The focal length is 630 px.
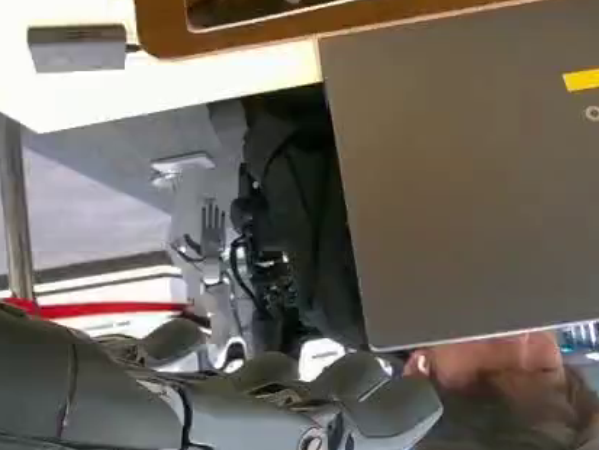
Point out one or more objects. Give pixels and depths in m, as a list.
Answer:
- grey box (76, 45): 0.431 m

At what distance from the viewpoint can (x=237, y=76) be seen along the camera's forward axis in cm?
56.8

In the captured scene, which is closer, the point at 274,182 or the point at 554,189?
the point at 554,189

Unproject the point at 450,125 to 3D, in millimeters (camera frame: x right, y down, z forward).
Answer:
(89, -59, 375)

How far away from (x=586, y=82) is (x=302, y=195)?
1.514 ft

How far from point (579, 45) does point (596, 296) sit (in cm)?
15.4

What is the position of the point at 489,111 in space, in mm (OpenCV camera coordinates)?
(112, -68, 375)

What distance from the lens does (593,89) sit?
1.218 ft

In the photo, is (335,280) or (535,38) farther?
(335,280)

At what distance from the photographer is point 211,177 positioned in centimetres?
370.8

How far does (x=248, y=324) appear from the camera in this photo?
6.715 ft

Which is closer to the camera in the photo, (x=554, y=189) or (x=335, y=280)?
(x=554, y=189)

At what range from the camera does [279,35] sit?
0.19 meters

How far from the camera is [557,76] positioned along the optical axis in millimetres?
377

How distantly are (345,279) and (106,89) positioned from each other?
1.241ft

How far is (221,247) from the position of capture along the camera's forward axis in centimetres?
208.3

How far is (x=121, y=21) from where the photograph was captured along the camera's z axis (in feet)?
1.43

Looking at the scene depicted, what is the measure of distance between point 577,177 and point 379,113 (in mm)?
118
